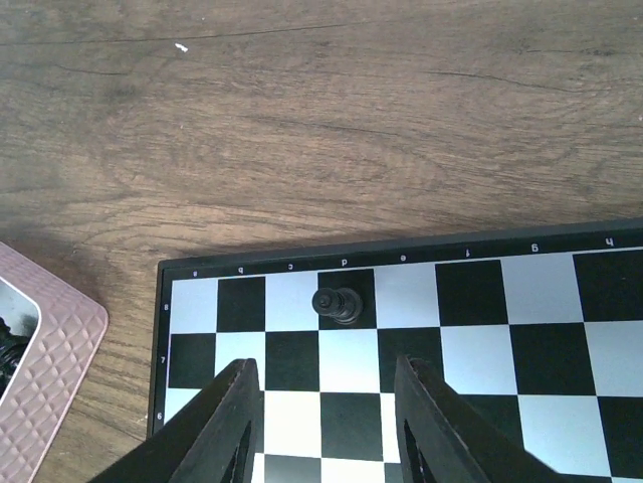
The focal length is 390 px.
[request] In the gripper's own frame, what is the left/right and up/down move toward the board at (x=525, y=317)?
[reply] 9.5 centimeters right; 3.9 centimeters down
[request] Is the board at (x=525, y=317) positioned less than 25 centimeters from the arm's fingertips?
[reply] yes
